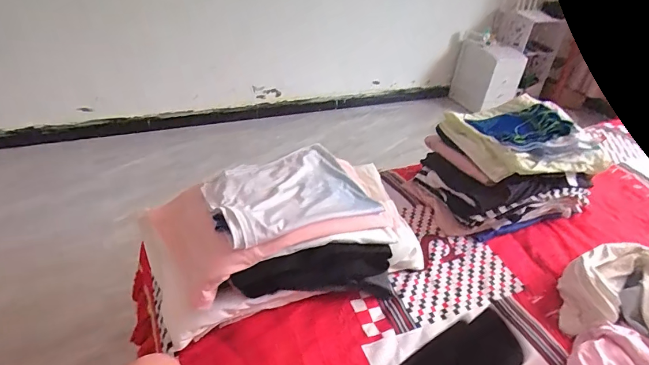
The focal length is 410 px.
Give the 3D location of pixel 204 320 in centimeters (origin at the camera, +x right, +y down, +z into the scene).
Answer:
(-19.1, 22.0, 65.3)

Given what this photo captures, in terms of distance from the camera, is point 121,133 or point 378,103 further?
point 378,103

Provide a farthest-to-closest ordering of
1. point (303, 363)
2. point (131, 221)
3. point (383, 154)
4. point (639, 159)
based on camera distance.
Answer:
point (383, 154) > point (131, 221) > point (639, 159) > point (303, 363)

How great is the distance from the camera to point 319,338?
692mm

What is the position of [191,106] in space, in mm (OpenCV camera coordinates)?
(-778, -445, 2384)

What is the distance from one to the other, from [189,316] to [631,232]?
111.5 centimetres

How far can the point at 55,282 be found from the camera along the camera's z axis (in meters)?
1.374

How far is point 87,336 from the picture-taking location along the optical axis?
1166mm

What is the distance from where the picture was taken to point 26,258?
153.4cm

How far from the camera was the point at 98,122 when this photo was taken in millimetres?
2192

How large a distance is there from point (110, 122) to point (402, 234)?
1942 mm

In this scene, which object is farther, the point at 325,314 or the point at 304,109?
the point at 304,109

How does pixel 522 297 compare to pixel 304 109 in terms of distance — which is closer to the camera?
pixel 522 297

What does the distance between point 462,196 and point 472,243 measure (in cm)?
11.2

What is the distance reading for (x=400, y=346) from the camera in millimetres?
710

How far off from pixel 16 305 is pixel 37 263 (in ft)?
0.669

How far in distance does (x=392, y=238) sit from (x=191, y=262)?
369 mm

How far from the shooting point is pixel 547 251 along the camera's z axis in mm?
937

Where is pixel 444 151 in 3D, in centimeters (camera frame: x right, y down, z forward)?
(31.7, -8.1, 108.1)

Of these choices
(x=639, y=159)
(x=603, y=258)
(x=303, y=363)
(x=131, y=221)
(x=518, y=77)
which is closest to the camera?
(x=303, y=363)

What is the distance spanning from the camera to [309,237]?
0.687 m

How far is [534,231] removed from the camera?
0.999 m

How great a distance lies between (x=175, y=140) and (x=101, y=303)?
114.7cm
